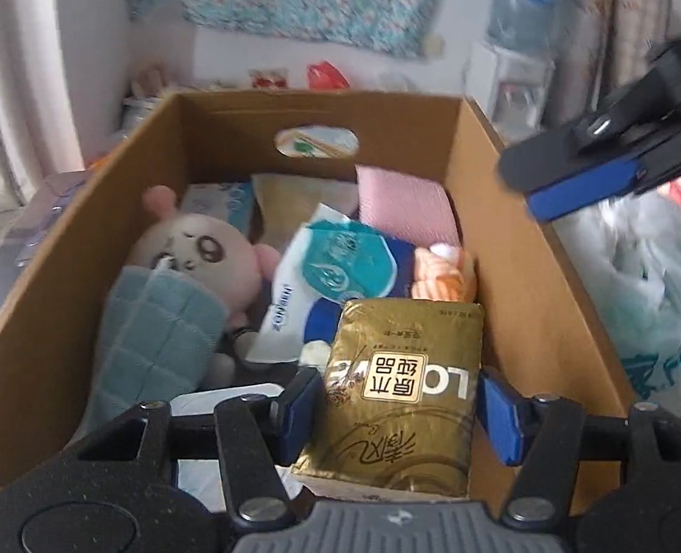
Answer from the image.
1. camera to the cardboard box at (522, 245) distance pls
26.2 cm
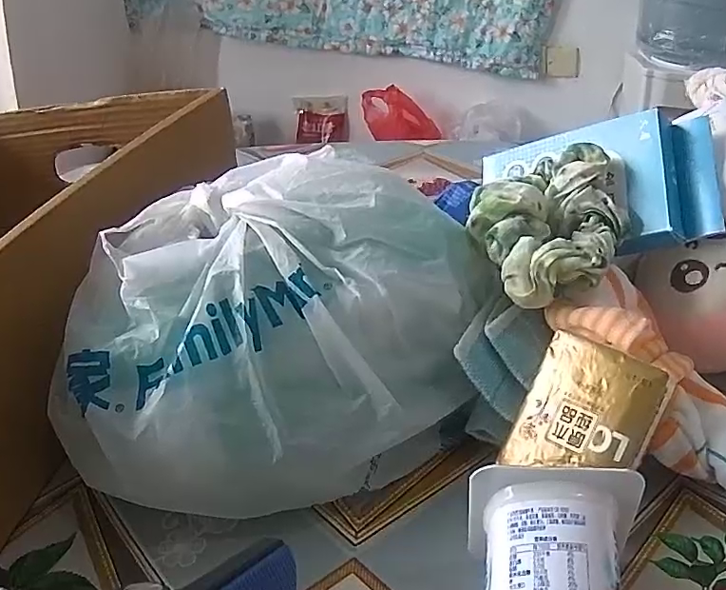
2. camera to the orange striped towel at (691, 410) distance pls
27.2 cm
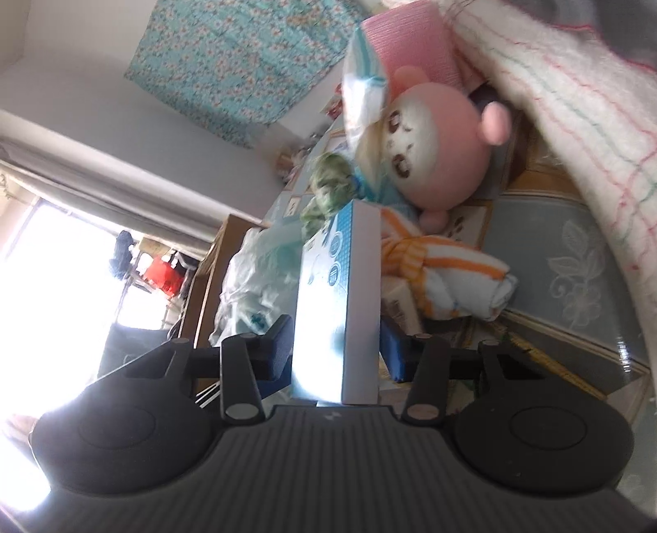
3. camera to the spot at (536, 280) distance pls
14.8 cm
